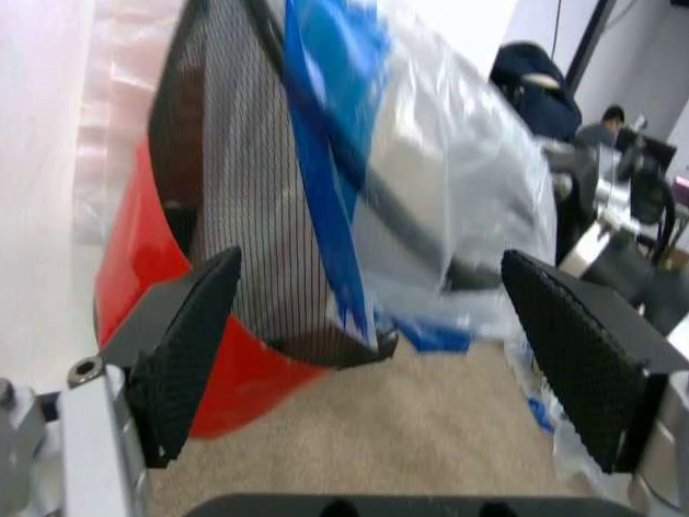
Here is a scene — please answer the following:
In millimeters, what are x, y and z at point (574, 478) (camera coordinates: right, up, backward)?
(527, -377, -803)

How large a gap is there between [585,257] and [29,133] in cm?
48.1

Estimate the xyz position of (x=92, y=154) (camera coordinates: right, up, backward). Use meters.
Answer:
(-0.243, 0.075, -0.339)

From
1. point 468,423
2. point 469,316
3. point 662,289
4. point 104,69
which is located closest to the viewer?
point 469,316

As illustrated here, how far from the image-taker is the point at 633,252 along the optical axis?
23.2cm

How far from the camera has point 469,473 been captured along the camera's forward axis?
70.9cm

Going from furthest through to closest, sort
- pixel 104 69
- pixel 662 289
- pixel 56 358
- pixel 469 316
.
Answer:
pixel 56 358 → pixel 104 69 → pixel 662 289 → pixel 469 316

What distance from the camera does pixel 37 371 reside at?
0.414 metres

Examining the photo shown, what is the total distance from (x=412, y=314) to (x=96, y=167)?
1.126 ft

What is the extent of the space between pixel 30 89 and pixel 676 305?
1.719 feet

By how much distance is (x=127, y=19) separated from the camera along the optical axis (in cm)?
32.0

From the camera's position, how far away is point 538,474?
2.560ft

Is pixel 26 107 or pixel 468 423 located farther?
pixel 468 423

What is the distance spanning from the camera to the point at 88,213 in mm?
352

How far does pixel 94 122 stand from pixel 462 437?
783mm

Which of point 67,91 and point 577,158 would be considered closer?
point 577,158

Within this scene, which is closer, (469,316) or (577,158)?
(469,316)

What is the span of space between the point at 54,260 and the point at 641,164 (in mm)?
551

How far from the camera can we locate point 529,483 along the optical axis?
75.2 centimetres

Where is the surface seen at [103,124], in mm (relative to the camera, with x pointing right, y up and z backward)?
(-231, 96, -336)

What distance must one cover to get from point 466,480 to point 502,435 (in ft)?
0.666

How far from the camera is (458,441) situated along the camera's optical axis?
0.767 metres

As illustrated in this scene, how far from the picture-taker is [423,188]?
13.2 cm
